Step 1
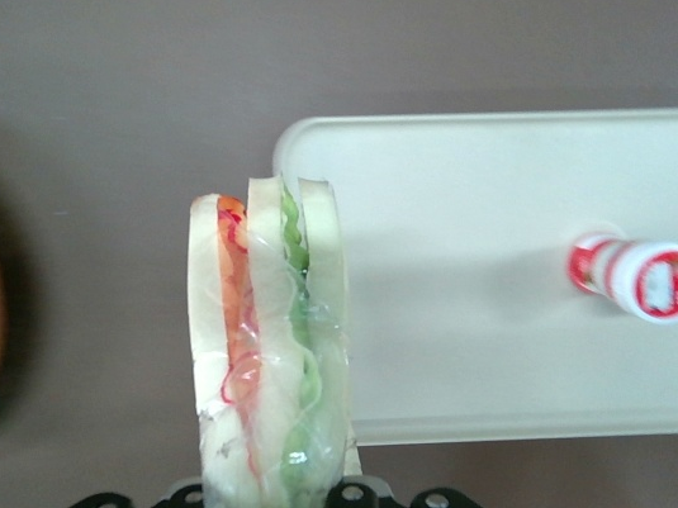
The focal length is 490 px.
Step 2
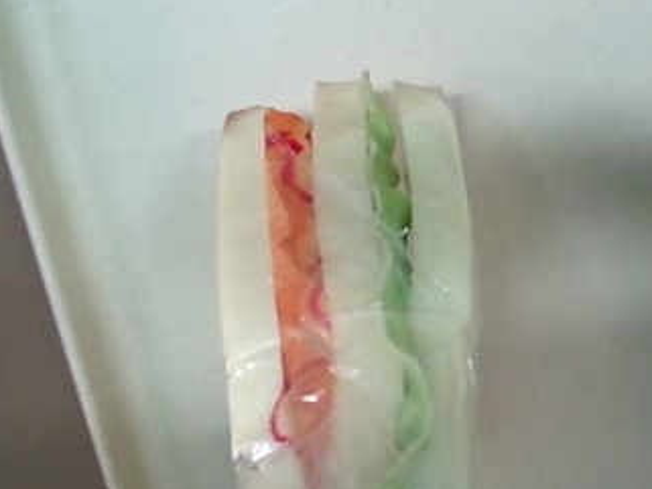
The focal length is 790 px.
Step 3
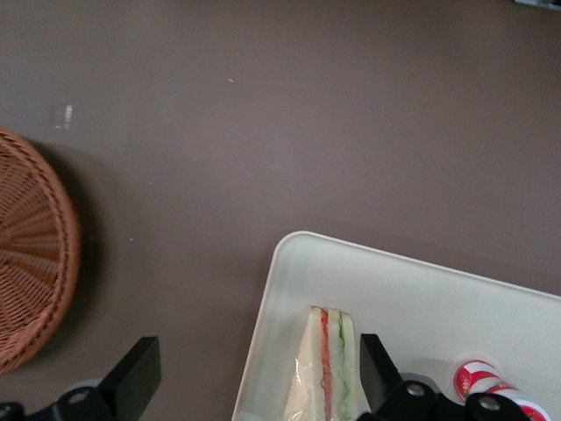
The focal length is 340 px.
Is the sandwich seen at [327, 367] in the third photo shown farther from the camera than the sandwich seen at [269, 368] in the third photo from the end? Yes.
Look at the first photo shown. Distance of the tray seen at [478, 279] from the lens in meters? 0.396 m.
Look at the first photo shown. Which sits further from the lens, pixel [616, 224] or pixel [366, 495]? Pixel [616, 224].
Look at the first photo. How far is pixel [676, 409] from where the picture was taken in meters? 0.425 m.
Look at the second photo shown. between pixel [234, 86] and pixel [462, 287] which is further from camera Pixel [234, 86].
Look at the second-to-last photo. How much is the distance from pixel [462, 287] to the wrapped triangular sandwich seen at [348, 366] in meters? 0.029 m.
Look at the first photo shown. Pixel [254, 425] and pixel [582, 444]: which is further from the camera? Pixel [582, 444].
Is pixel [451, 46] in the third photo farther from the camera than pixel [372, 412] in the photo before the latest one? Yes.
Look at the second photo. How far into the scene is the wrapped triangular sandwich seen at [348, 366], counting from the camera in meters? 0.128 m.
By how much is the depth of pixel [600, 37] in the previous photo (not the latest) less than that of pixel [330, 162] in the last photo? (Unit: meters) 0.202 m.
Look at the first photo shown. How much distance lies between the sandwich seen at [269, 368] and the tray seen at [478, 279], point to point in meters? 0.304 m.
